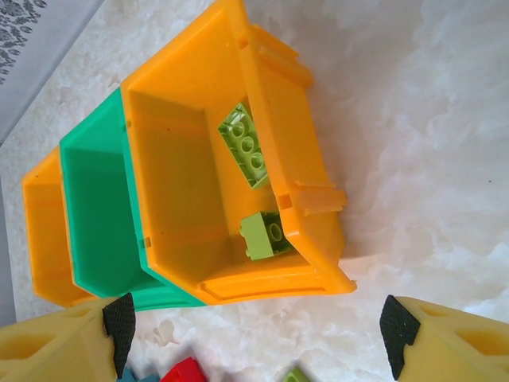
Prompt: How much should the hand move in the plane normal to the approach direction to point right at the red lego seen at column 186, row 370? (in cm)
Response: 6.4 centimeters to the left, then 20.3 centimeters down.

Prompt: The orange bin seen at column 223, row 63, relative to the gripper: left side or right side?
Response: Left.

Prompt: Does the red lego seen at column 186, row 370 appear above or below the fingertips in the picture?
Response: Below.

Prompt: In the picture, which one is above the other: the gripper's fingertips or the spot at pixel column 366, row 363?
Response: The gripper's fingertips.

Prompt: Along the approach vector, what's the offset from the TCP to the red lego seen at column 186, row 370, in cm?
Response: Around 12.2 centimeters.

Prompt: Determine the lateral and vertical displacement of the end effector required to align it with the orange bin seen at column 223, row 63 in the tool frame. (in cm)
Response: 2.2 centimeters to the left, then 6.0 centimeters up.

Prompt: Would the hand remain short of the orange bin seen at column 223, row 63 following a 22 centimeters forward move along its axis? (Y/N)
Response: N.

